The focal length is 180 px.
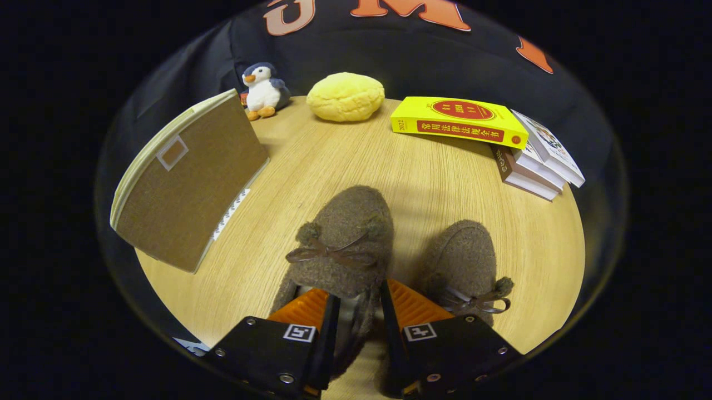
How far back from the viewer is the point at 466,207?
22.8 cm

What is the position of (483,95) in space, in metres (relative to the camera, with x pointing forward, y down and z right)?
(0.345, -0.377, 0.359)

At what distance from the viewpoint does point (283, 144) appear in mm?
332

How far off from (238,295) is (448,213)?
1.001 ft

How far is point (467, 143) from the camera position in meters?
0.313

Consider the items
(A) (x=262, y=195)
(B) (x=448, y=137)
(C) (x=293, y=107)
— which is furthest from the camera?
(C) (x=293, y=107)

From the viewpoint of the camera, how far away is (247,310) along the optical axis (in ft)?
0.522

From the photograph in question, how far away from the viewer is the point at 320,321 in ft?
0.264

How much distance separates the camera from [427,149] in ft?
0.989

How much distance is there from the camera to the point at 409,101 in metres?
0.355

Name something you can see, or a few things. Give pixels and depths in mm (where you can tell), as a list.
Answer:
- yellow bun-shaped cushion [345, 96]: 288 mm
- yellow book [459, 121]: 253 mm
- penguin plush [263, 89]: 343 mm
- storage box [189, 177]
- round wooden table [422, 184]: 256 mm

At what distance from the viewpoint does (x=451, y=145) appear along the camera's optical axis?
0.309 m

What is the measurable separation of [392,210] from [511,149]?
0.291 m

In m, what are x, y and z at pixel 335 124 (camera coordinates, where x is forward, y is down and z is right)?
(0.365, -0.210, -0.057)

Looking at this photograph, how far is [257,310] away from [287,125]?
437 millimetres

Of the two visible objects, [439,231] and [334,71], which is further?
[334,71]

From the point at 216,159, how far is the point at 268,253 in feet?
0.537

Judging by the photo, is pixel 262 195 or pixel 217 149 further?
pixel 262 195
